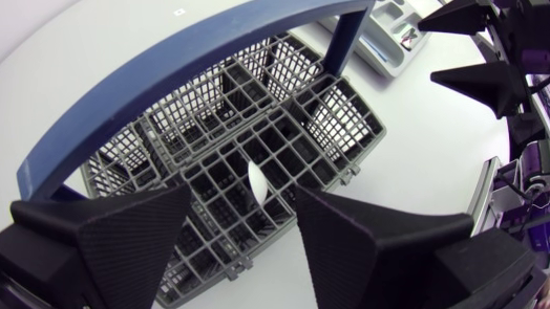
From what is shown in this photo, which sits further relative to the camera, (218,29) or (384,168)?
(384,168)

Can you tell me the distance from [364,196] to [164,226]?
0.27 metres

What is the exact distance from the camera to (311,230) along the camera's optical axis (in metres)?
0.09

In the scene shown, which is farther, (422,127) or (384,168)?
(422,127)

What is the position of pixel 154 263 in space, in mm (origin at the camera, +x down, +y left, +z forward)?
(42, 43, 74)

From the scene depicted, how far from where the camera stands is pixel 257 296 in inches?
9.25

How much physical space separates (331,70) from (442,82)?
0.10 meters

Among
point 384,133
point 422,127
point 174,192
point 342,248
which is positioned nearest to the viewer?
point 342,248

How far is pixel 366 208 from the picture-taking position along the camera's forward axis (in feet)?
0.22

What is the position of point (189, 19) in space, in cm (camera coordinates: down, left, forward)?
(-23.4, 14.7, 34.6)

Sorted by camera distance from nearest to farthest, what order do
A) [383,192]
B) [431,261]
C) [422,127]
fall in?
[431,261]
[383,192]
[422,127]

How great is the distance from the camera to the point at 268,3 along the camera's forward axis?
8.2 centimetres

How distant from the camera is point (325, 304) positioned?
0.07 m

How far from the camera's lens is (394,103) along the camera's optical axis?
35.4 cm

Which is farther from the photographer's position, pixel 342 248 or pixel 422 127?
pixel 422 127

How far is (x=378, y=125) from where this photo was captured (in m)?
0.19

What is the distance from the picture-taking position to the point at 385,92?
0.36 m

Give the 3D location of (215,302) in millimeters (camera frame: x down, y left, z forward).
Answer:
(169, 62, 225)

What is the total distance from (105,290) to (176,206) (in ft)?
0.17

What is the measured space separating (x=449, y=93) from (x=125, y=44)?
0.64 meters

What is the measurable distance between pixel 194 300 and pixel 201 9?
452 millimetres

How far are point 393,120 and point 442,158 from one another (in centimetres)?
12.0

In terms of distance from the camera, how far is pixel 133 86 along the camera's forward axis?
0.213ft
